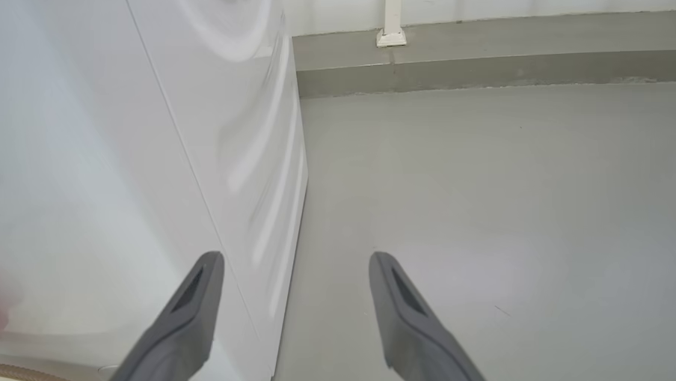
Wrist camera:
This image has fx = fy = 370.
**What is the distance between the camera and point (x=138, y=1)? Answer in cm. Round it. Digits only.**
18

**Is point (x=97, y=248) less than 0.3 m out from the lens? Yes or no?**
Yes.

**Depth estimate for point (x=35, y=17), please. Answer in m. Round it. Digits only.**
0.12

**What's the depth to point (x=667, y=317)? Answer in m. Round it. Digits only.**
0.51

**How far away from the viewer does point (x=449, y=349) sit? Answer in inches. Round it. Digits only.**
3

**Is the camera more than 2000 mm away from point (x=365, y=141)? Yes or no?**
No.

